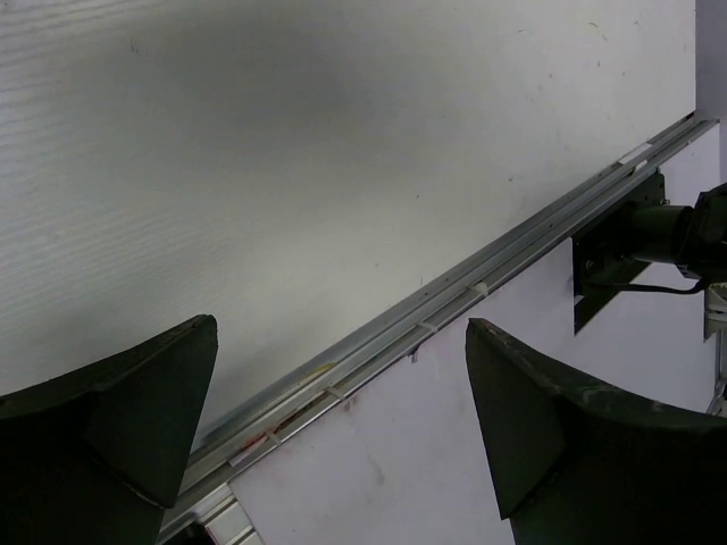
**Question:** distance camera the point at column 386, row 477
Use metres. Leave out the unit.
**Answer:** 0.35

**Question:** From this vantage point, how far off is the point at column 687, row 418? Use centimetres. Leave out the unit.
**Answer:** 7

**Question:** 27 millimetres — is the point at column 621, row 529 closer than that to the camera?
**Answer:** No

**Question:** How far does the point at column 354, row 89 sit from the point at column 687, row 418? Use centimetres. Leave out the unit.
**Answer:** 26

